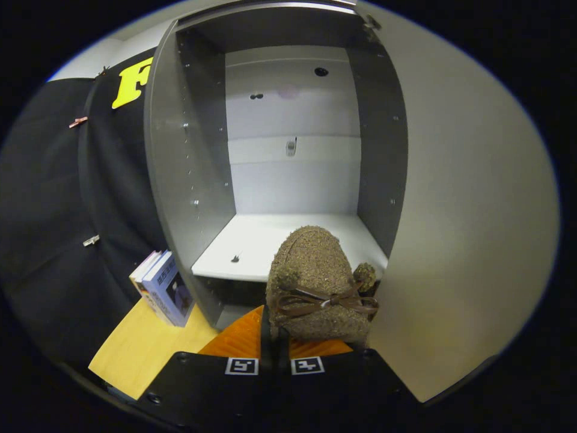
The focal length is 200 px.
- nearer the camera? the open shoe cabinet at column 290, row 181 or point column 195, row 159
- point column 195, row 159
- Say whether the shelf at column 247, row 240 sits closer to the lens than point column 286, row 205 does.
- yes
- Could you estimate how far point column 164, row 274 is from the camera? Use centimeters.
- 42.3 centimeters
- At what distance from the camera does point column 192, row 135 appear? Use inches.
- 11.5 inches
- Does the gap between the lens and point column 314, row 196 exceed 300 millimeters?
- yes
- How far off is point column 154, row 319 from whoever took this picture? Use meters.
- 0.466 meters
